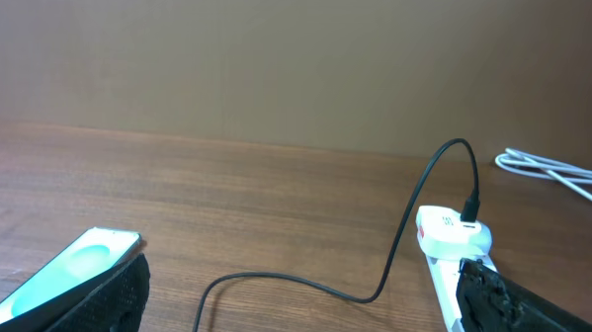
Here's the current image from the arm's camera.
Operator: Project the fingertip-to-phone vector onto the approach axis: how long is it? Use centimetres.
Robot: 20.7
Operator: Which way is the phone from the fingertips, left or right, and how far? Use centimetres.
Robot: left 22.3
Operator: Along the gripper's pointing direction, how far is the fingertip plane from the white adapter? Use centimetres.
Robot: 19.2
Operator: Lateral shift needed to align the end effector with the white adapter? Use centimetres.
Robot: right 15.2
